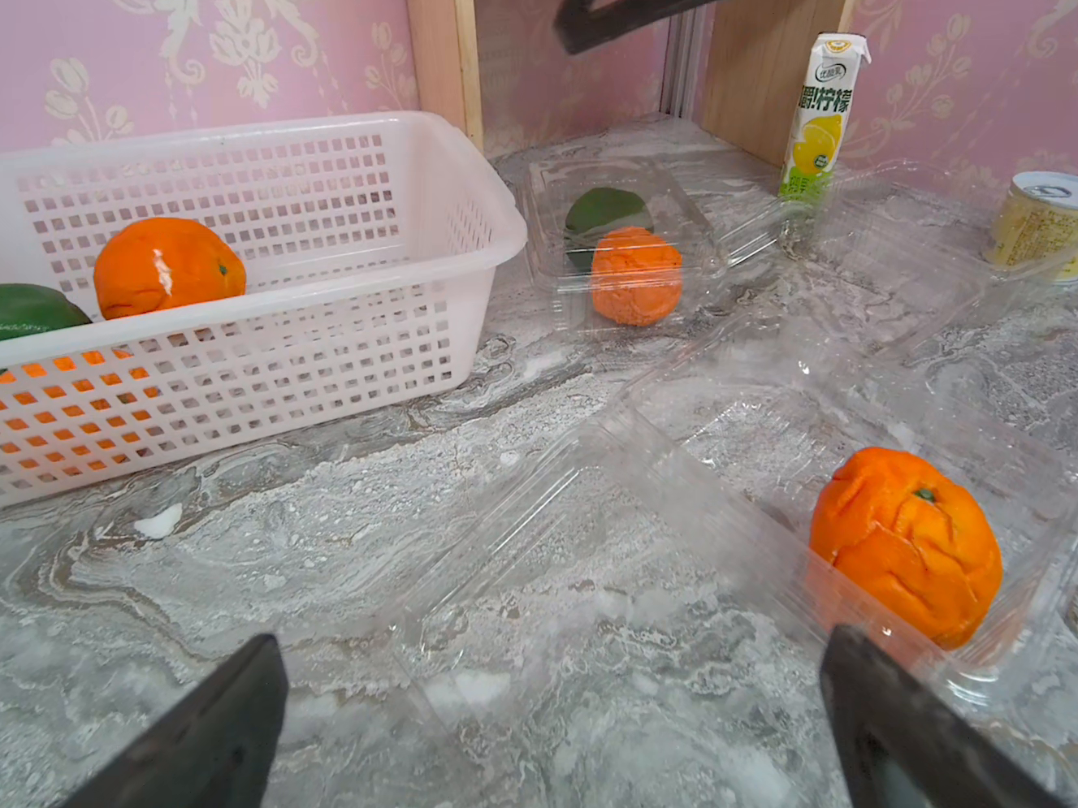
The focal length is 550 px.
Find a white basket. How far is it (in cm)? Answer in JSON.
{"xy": [364, 213], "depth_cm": 47.0}
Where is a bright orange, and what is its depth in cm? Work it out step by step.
Location: (900, 527)
Edge pixels: (873, 594), (956, 484)
Span in pixels = √((956 − 873)² + (594 − 484)²) = 138 px
True span ≈ 5.1 cm
Depth = focal length × true span / span in pixels = 550 × 5.1 / 138 = 20.3 cm
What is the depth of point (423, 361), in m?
0.31
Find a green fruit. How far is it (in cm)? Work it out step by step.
Location: (608, 209)
Edge pixels: (564, 248), (639, 197)
Span in pixels = √((639 − 564)² + (248 − 197)²) = 91 px
True span ≈ 7.1 cm
Depth = focal length × true span / span in pixels = 550 × 7.1 / 91 = 42.9 cm
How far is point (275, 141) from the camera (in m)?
0.43
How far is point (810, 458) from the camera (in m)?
0.31
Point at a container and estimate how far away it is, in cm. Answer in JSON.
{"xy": [770, 402], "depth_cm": 34.3}
